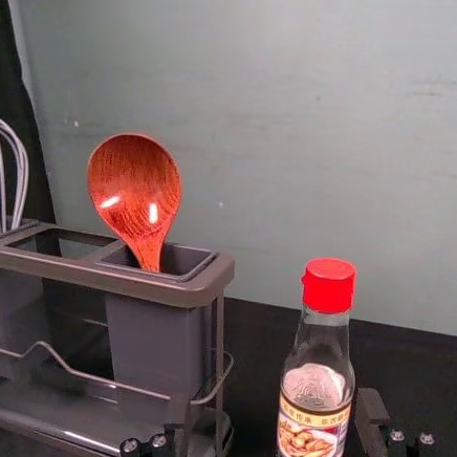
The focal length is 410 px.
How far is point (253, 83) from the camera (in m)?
0.737
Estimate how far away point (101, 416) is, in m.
0.340
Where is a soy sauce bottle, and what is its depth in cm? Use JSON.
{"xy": [314, 403], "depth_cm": 24.4}
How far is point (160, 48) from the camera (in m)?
0.758
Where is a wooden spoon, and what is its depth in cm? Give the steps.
Location: (133, 193)
Edges: (134, 134), (134, 255)
Size in pixels = 255 − 134 = 121 px
True size ≈ 7.8 cm
Depth = focal length × true size / size in pixels = 410 × 7.8 / 121 = 26.4 cm
